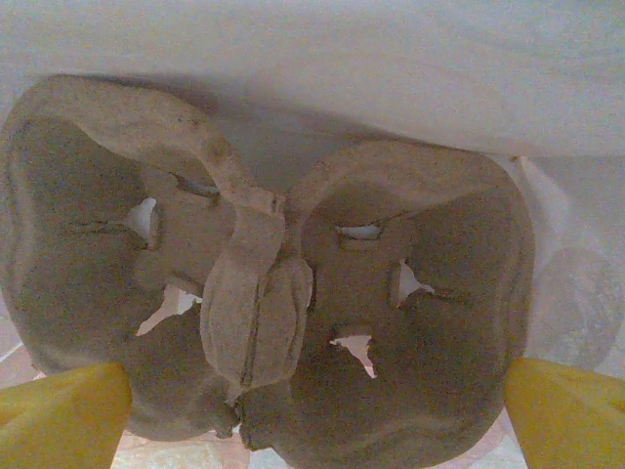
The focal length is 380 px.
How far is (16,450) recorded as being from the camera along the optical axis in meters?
0.061

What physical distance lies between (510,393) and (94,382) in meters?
0.096

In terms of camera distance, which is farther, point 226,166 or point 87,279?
point 87,279

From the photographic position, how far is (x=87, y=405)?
3.09 inches

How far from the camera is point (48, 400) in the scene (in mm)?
71

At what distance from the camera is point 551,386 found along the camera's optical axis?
0.253ft

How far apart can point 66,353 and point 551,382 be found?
14.2 cm

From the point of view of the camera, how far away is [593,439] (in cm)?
6.6

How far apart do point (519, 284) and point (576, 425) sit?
65mm

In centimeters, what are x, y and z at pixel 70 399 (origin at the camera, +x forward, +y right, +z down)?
(7.4, -4.7, 3.2)

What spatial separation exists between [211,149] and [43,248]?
0.079 meters

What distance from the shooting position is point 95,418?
0.266ft

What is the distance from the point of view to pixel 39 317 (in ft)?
0.415

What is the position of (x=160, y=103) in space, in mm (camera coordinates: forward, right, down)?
(103, -41, -36)

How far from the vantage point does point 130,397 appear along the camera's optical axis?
0.096 meters
